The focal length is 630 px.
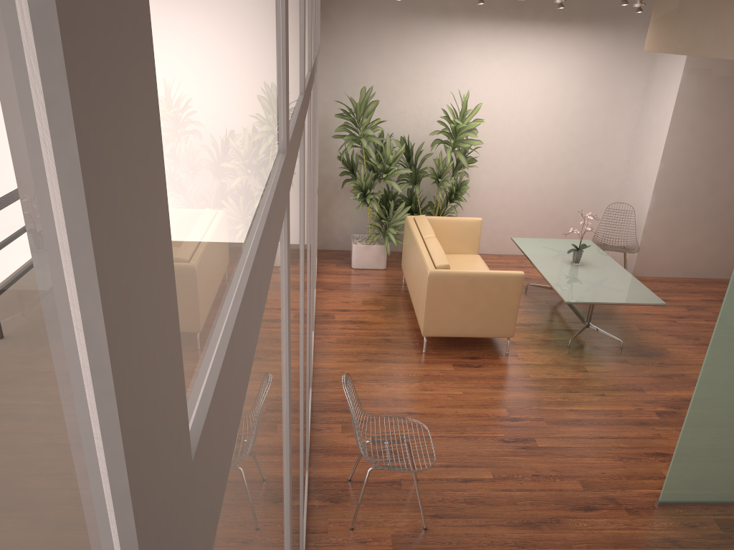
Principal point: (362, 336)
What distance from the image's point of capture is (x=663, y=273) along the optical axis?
796 centimetres

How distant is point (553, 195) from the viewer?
817cm

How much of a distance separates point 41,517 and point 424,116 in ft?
26.2

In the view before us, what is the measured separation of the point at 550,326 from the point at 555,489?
8.69ft

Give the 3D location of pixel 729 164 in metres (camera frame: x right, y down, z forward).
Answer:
(4.28, -2.01, 7.37)

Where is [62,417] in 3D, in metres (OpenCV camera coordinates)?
(-0.09, 0.02, 0.19)

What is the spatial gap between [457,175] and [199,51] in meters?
7.38

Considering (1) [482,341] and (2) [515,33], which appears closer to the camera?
(1) [482,341]

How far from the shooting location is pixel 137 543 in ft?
0.82

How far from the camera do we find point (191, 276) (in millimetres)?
378

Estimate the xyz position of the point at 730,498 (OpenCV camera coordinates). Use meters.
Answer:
(2.39, 1.05, 4.10)

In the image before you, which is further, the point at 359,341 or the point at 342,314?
the point at 342,314

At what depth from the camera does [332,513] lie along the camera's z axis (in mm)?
3893

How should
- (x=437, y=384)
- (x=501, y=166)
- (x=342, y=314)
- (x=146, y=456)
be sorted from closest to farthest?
(x=146, y=456) → (x=437, y=384) → (x=342, y=314) → (x=501, y=166)

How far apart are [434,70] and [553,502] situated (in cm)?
538

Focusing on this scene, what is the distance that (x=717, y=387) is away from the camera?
3.71 meters

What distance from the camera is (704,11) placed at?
3.67m

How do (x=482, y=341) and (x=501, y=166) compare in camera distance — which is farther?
(x=501, y=166)

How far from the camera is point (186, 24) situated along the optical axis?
35 centimetres

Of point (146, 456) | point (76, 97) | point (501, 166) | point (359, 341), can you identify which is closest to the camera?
point (76, 97)

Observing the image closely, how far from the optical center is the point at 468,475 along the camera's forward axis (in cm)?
428

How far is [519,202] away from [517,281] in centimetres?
296

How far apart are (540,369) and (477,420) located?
112 centimetres
